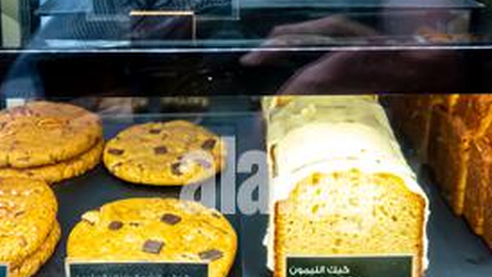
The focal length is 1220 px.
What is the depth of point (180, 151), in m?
0.910
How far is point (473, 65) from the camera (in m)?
0.618
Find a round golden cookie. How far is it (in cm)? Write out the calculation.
Position in the image: (157, 234)
Opposite edges: (72, 229), (236, 240)
Size in the image = sqrt((236 - 72)^2 + (240 - 229)^2) = 164 px
True size: about 10.5 cm
Distance from the camera = focal length * true size / size in the image = 1220 * 10.5 / 164 = 78.1 cm
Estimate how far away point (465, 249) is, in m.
0.815
